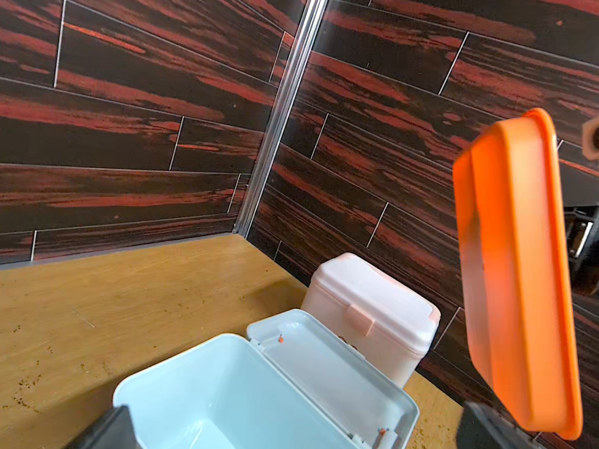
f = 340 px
The approach depth from the fingertips to the orange divided tray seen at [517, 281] is about 12.9 centimetres.
The orange divided tray lies to the gripper's right.
